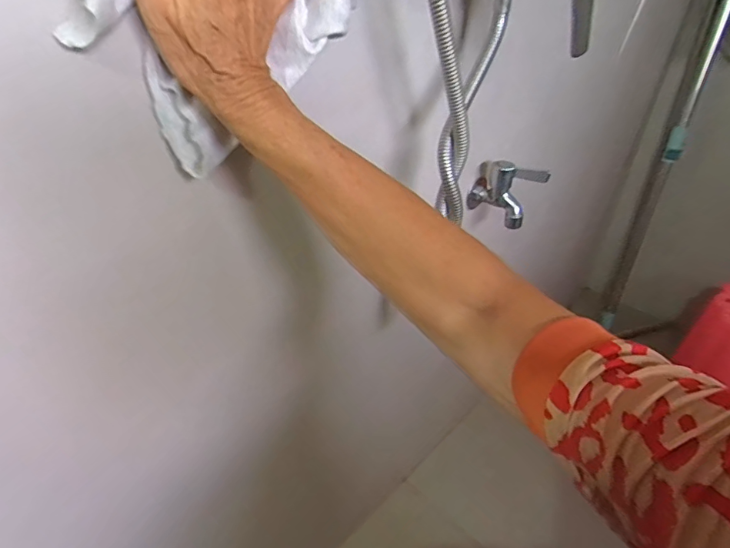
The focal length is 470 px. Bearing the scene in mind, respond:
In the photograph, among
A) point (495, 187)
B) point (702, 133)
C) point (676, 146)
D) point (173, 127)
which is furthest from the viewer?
point (702, 133)

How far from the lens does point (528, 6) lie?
1.02 metres

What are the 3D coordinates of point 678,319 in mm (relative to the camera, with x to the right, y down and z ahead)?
(821, 118, 1275)

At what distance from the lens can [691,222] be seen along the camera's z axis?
1.24m

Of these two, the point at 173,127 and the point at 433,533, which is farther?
the point at 433,533

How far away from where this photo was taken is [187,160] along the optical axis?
30.5 centimetres

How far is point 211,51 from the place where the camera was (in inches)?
10.02

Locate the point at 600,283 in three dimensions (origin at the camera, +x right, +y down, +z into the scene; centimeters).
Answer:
(64.7, 2.7, 133.2)

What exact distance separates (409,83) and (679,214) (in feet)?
3.57

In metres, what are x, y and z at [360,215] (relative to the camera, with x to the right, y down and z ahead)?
(-0.003, -0.036, 0.290)

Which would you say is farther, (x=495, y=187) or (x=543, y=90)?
(x=543, y=90)

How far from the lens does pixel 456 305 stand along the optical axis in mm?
291

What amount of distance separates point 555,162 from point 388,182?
1117 mm

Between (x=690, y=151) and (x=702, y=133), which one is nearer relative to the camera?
(x=690, y=151)

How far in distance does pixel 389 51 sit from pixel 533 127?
0.94m

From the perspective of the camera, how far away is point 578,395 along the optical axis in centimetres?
22.6

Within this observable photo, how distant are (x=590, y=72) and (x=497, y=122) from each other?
0.26 metres

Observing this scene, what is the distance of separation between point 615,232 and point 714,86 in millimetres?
382

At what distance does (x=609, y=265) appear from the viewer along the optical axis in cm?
130.8

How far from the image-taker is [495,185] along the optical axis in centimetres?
60.9

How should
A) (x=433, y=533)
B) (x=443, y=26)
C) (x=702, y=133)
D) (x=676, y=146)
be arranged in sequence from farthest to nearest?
(x=702, y=133) → (x=676, y=146) → (x=433, y=533) → (x=443, y=26)

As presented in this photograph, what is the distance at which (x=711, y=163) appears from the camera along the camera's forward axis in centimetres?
104.0

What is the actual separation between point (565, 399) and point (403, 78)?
332 mm
